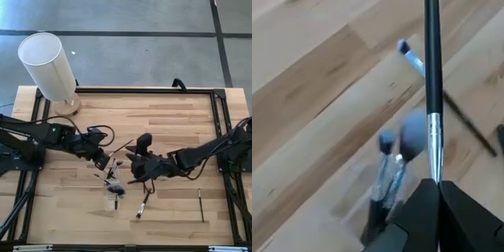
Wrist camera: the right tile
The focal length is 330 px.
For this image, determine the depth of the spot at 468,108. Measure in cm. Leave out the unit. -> 33.8
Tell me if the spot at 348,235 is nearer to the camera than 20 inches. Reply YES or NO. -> YES
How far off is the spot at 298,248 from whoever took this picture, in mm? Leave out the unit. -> 259
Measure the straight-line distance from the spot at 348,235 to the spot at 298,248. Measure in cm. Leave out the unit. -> 4.0
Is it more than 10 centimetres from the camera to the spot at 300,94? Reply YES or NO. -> YES
